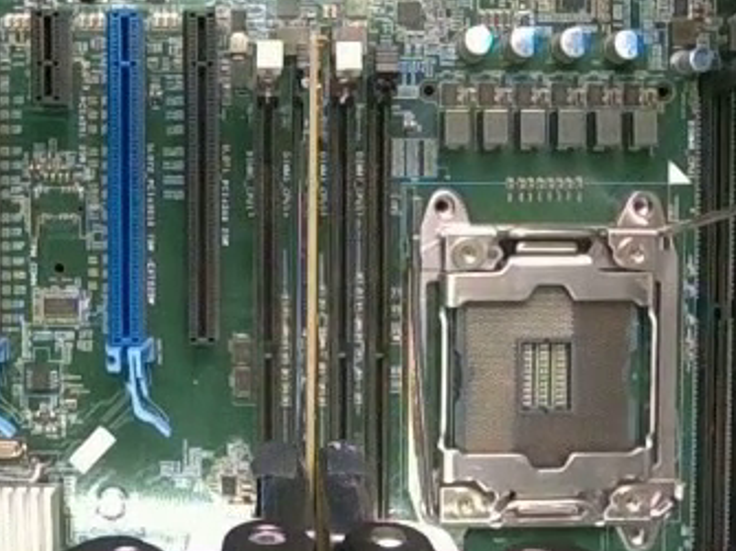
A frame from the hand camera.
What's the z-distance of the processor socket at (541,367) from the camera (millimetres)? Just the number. 251
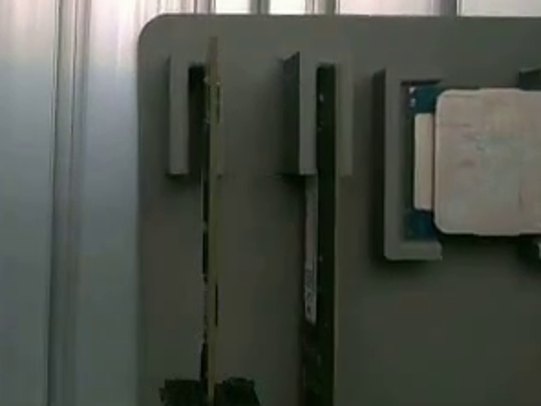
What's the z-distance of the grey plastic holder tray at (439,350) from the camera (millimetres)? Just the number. 238
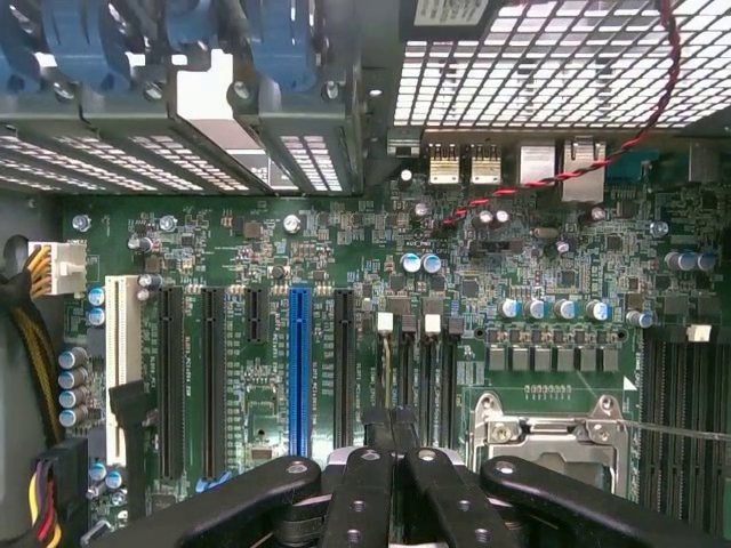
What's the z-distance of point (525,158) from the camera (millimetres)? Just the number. 180
